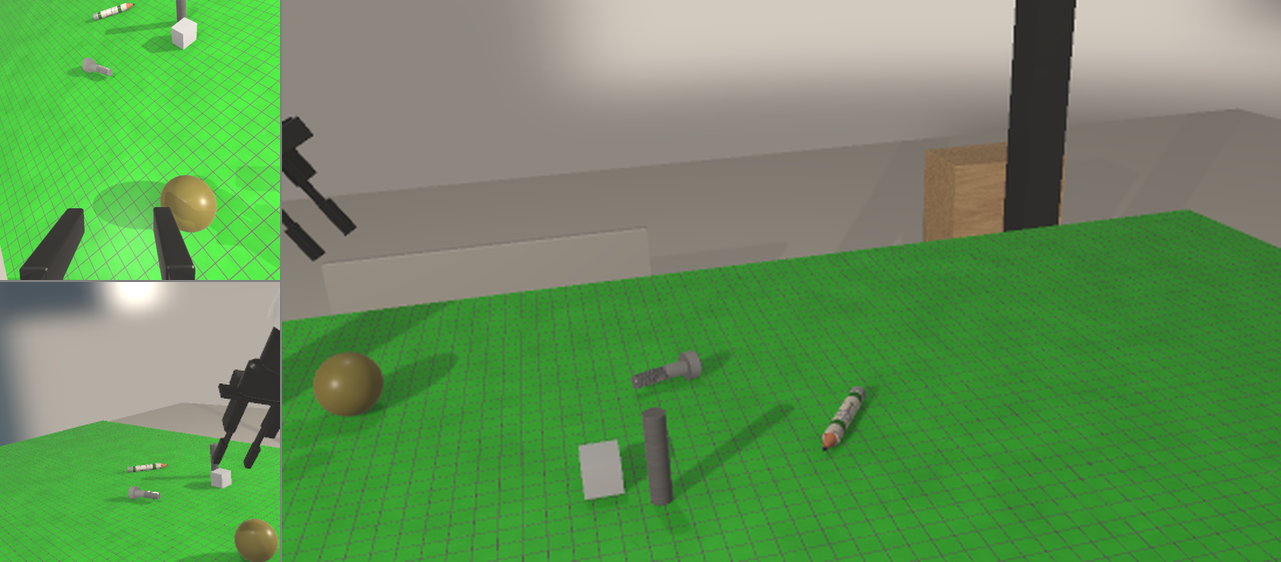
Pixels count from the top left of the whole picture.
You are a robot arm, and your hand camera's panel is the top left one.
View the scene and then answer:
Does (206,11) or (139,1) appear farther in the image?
(139,1)

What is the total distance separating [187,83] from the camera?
32.8 centimetres

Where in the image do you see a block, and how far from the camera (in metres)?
(183, 32), 0.333 metres

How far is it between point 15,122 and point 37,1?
0.547 m

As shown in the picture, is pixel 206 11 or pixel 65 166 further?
pixel 206 11

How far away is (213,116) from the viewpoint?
29.0cm

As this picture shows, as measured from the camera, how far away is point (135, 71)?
373 millimetres

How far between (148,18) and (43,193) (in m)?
0.464

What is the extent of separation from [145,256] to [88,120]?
10.13 inches

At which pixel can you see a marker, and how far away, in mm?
(113, 11), 464 mm

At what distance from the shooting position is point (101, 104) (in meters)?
0.361

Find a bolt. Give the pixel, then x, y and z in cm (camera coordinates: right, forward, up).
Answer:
(91, 66), at (-10.9, 38.4, 16.4)

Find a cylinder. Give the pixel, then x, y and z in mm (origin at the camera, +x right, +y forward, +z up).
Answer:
(181, 9), at (85, 362, 269)

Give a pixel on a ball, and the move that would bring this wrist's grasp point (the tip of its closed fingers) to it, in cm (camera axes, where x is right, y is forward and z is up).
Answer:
[189,202], offset (6.5, 9.2, -2.3)

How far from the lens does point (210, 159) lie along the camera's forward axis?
10.41 inches

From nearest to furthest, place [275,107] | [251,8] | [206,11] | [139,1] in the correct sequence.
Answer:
1. [275,107]
2. [251,8]
3. [206,11]
4. [139,1]

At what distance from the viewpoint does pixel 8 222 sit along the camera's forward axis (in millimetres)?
307

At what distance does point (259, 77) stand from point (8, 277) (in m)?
0.522

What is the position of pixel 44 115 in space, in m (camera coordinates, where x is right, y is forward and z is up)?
(-0.220, 0.391, 0.056)

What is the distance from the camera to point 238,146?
0.262 meters

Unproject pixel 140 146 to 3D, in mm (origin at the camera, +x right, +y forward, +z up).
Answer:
(1, 301, -12)

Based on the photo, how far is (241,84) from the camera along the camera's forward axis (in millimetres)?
300
